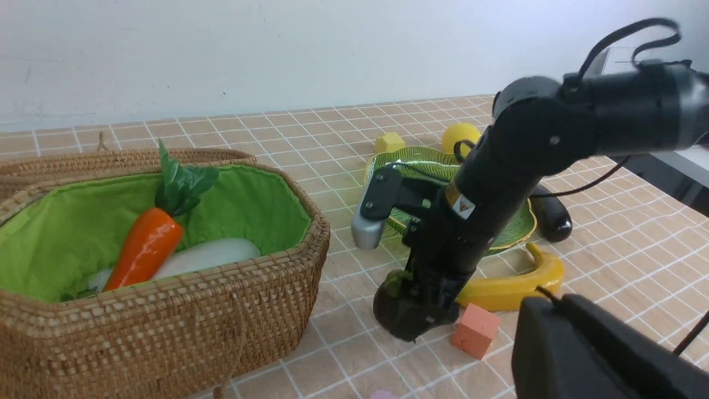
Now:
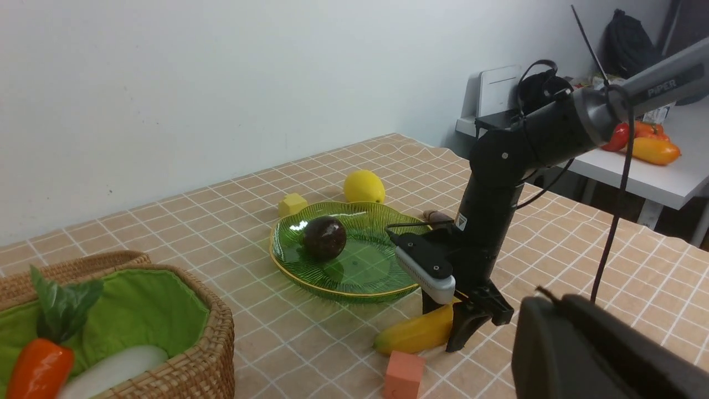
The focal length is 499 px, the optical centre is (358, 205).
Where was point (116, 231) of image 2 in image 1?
[223, 132]
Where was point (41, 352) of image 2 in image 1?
[157, 220]
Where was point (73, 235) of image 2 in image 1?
[185, 127]
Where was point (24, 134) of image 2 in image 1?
[160, 20]
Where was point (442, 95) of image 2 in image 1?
[563, 63]
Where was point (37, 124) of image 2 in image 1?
[173, 13]
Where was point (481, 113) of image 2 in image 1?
hidden
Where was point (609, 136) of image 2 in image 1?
moved
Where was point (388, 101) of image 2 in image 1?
[505, 59]
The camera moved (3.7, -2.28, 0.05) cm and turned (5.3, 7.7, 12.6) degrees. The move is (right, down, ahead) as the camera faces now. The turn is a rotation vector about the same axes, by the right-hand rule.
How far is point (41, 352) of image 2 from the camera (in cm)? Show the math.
Same point in image 1: (157, 220)
Lens distortion: small
With the camera's turn undone = (157, 220) rotated by (-5.3, -7.7, -12.6) degrees = (86, 324)
Disparity in x = 86 − 41 = 45 px
Pixels from centre = 86 − 358 = -272 px
Depth = (focal length × move right − pixels from centre × move ahead) ÷ disparity = (499 × 3.7 − (-272) × 0.05) ÷ 45 = (1846.3 − (-13.6)) ÷ 45 = 1859.9 ÷ 45 = 41.3 cm
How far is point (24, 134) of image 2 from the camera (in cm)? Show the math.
Same point in image 1: (160, 20)
Lens distortion: small
With the camera's turn undone = (160, 20) rotated by (-5.3, -7.7, -12.6) degrees = (51, 116)
Disparity in x = 51 − 24 = 27 px
Pixels from centre = 51 − 358 = -307 px
Depth = (focal length × move right − pixels from centre × move ahead) ÷ disparity = (499 × 3.7 − (-307) × 0.05) ÷ 27 = (1846.3 − (-15.35)) ÷ 27 = 1861.65 ÷ 27 = 69.0 cm
